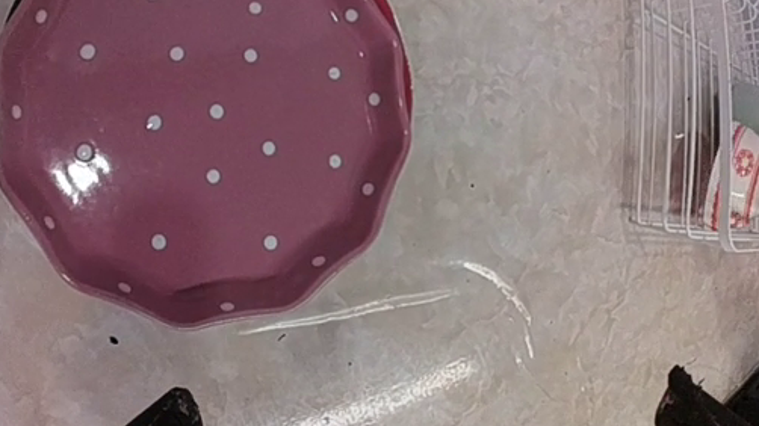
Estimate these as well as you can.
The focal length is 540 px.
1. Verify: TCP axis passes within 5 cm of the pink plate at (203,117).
no
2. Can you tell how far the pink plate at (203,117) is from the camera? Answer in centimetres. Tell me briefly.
In this image, the depth of the pink plate at (203,117) is roughly 22.4 cm.
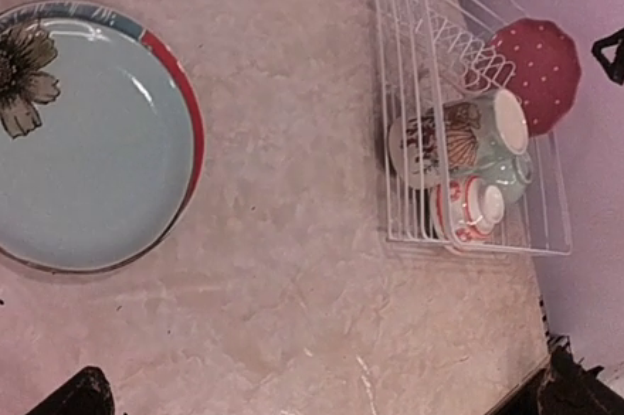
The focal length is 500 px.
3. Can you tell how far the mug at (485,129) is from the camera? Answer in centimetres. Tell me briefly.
In this image, the depth of the mug at (485,129) is roughly 49.0 cm.
